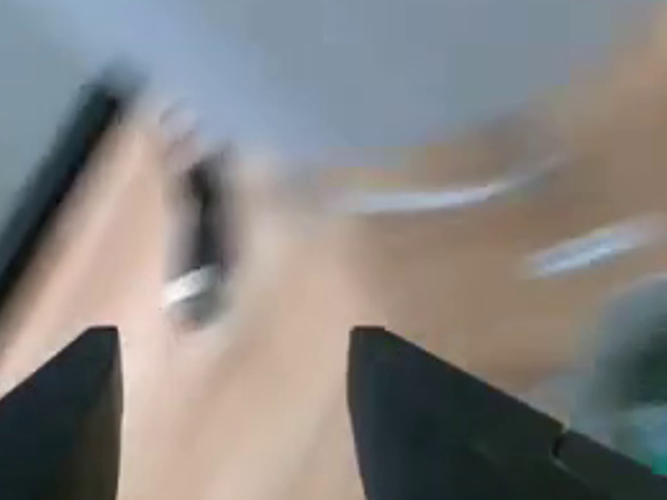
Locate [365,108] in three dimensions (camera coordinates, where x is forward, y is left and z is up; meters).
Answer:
(0.156, -0.005, 0.026)

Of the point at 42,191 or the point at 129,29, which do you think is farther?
the point at 42,191

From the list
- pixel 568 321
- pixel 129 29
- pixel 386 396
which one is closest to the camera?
pixel 386 396

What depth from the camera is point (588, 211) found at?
30.6 centimetres

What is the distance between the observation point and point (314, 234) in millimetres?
387

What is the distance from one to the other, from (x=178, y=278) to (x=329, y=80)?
0.27m

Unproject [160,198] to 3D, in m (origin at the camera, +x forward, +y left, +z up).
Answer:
(0.442, 0.094, 0.028)

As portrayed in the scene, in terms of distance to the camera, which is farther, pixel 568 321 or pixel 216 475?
pixel 216 475

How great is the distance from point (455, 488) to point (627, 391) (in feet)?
0.61

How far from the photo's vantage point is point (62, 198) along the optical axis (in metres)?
0.47

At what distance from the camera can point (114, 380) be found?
8.9 cm

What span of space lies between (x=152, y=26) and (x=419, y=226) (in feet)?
0.67

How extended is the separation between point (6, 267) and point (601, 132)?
1.043 ft

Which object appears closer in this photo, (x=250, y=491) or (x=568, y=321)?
(x=568, y=321)

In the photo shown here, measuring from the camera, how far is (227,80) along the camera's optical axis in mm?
148

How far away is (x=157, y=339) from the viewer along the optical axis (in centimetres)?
39.6

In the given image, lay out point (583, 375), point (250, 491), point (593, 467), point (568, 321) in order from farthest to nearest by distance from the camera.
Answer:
point (250, 491) → point (568, 321) → point (583, 375) → point (593, 467)

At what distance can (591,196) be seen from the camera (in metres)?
0.31

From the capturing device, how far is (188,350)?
1.268ft

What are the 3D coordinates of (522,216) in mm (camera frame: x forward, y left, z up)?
(315, -65, 12)

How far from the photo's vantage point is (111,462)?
0.298 ft

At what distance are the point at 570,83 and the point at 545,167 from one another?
0.16 metres

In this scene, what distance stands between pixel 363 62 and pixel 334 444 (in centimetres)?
21.9
